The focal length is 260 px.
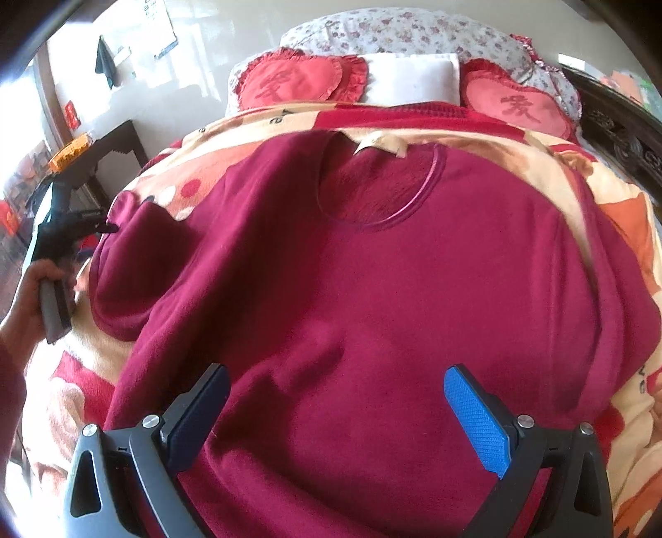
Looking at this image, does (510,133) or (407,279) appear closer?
(407,279)

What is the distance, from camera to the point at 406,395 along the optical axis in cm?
12.6

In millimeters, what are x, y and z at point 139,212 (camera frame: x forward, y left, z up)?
(174, 174, 73)

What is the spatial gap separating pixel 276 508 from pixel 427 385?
0.100 metres

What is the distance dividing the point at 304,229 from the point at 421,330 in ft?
0.364

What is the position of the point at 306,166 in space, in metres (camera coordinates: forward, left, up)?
(0.194, 0.022, 0.105)

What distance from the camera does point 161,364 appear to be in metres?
0.127

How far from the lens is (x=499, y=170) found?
15.9 centimetres

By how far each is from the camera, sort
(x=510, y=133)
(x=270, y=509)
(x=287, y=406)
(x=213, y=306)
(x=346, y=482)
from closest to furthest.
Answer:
(x=270, y=509)
(x=346, y=482)
(x=287, y=406)
(x=213, y=306)
(x=510, y=133)

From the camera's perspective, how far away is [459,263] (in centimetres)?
15.1

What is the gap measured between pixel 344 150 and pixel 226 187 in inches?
4.46

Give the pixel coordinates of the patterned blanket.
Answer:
(621, 231)

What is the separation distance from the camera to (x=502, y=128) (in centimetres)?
25.4

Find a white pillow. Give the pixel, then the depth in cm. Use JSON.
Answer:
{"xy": [409, 78], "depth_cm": 48.1}

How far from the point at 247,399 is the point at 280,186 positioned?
0.150 metres

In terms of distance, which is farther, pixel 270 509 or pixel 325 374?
pixel 325 374

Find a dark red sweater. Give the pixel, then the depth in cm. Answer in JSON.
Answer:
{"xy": [372, 289], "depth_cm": 16.0}

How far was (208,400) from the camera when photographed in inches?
3.42

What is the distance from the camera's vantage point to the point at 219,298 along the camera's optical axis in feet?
0.510

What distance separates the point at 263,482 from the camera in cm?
9.5
